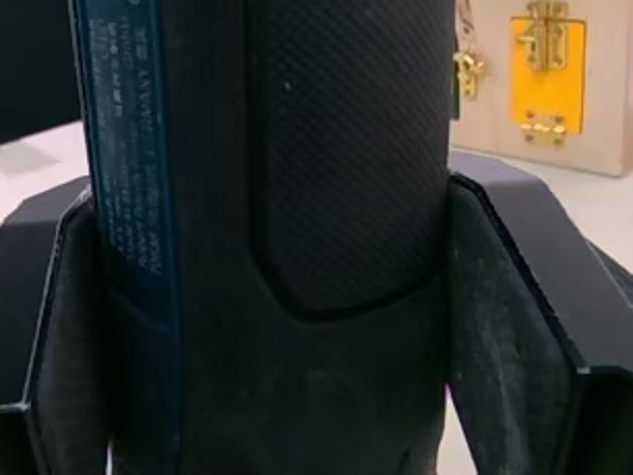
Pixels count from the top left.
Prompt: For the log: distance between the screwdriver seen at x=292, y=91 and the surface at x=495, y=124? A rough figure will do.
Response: 515 mm

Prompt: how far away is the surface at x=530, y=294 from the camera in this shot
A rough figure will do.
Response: 69 mm

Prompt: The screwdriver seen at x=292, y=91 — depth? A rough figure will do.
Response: 68 mm

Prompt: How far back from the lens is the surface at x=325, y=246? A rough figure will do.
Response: 75 mm

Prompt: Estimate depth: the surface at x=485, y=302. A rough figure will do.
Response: 78 mm

